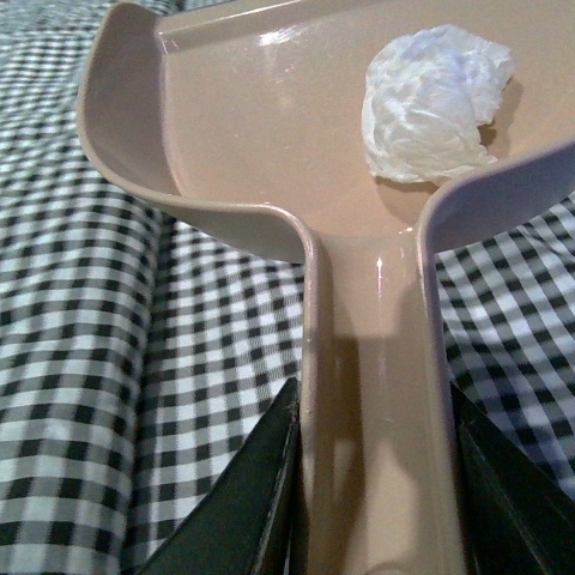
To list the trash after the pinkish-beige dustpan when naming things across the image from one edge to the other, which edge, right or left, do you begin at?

Left.

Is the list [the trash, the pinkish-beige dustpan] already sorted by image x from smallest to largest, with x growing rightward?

No.

